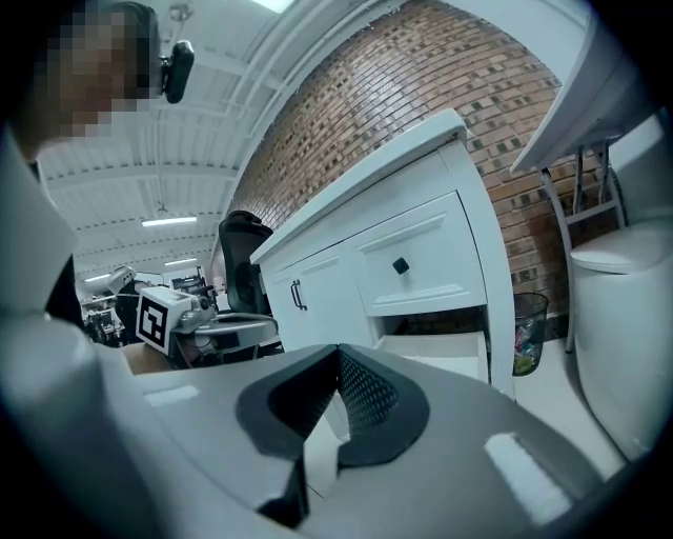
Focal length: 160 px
Check the photo: how much farther is point x=395, y=338 than point x=429, y=200 (mm)?
Depth difference is 137 millimeters.
How far does the camera sit from the open drawer located at x=448, y=363 (mm)?
Roughly 302 millimeters.
distance from camera to point x=453, y=214 (mm)?
Close to 251 millimeters.
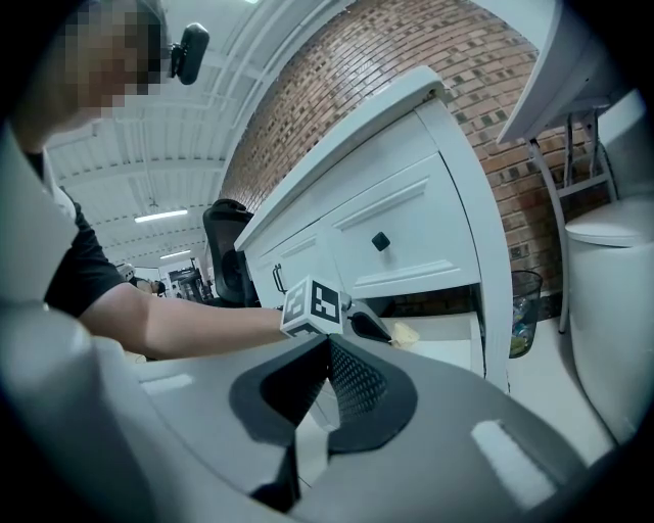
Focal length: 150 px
Check the photo: how much farther is point x=205, y=226 than point x=431, y=229 (mm)?
Depth difference is 584 millimeters.
How far does the camera sit from point x=269, y=314 (mm)?
Roughly 239 millimeters.
distance from camera to point x=192, y=235 (mm)?
Close to 3640 millimeters.
